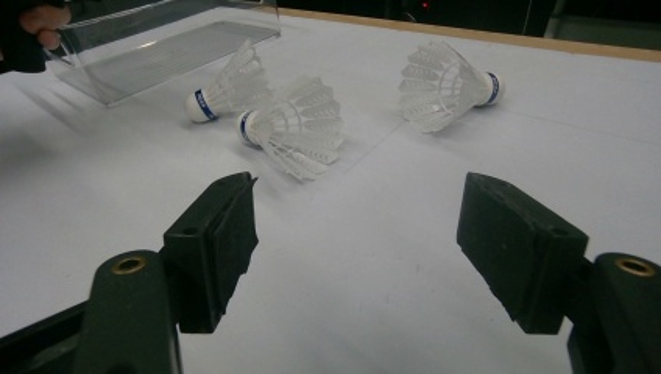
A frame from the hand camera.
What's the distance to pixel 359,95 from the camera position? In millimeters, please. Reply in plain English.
I'd say 308 mm.
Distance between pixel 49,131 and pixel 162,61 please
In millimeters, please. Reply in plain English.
Straight line: 125 mm.
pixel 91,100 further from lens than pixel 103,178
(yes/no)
Yes
